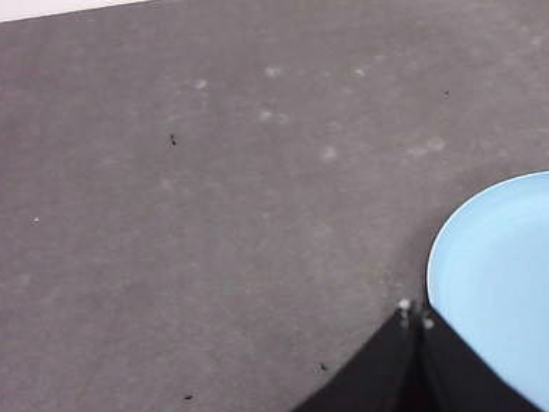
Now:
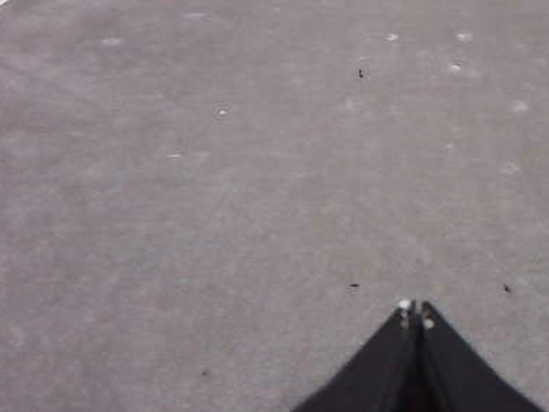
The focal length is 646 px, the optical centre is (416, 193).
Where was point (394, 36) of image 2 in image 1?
[203, 82]
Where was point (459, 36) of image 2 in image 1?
[268, 71]
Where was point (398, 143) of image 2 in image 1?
[217, 222]
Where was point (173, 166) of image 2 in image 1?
out of view
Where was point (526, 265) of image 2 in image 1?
[339, 338]
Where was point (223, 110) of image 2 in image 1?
[37, 216]
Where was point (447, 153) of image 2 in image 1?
[263, 224]
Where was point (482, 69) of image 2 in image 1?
[292, 111]
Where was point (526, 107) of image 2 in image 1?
[334, 153]
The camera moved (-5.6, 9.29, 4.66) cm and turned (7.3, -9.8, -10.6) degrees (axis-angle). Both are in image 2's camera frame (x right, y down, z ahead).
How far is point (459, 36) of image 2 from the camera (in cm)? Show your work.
Match in image 1: (268, 71)
Lens distortion: small
Without the rotation = (268, 71) rotated by (-7.3, 9.8, 10.6) degrees = (398, 142)
Shift in y = 142 − 36 = 106 px
Pixels from centre = 142 − 193 = -51 px
Depth = (focal length × move down − pixels from centre × move ahead) / shift = (646 × 9.29 − (-51) × 4.66) / 106 = (6001.34 − (-237.66)) / 106 = 6239 / 106 = 58.9 cm
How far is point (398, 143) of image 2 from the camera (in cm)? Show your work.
Match in image 1: (217, 222)
Lens distortion: small
Without the rotation = (217, 222) rotated by (-7.3, 9.8, 10.6) degrees = (322, 276)
Shift in y = 276 − 143 = 133 px
Pixels from centre = 276 − 193 = 83 px
Depth = (focal length × move down − pixels from centre × move ahead) / shift = (646 × 9.29 − 83 × 4.66) / 133 = (6001.34 − 386.78) / 133 = 5614.56 / 133 = 42.2 cm
